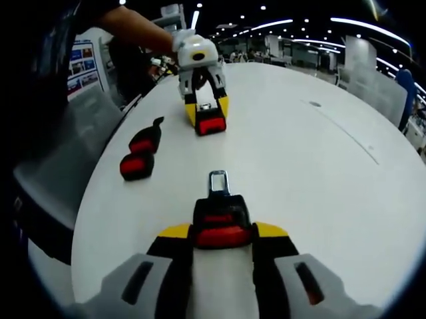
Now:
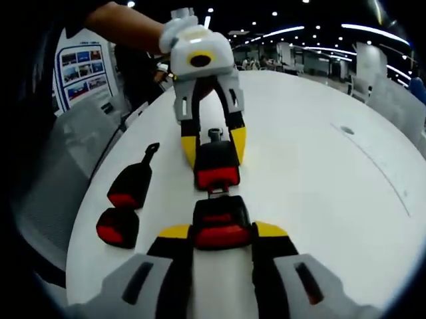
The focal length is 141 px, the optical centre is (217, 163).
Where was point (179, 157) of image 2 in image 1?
[181, 123]
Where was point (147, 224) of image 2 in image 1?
[161, 161]
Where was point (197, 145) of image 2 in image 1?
[195, 110]
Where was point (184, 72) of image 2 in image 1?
[187, 64]
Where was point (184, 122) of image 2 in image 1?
[187, 96]
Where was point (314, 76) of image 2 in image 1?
[303, 68]
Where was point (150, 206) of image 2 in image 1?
[162, 151]
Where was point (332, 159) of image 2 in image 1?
[298, 119]
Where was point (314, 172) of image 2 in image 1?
[281, 125]
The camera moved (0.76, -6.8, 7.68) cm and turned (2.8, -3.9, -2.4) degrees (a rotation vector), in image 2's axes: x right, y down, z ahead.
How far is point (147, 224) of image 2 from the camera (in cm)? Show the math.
In image 1: (161, 161)
Lens distortion: too large to triangulate
Estimated depth ≈ 13.9 cm
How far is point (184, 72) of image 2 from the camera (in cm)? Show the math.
In image 1: (187, 64)
Lens distortion: too large to triangulate
Estimated depth ≈ 14.0 cm
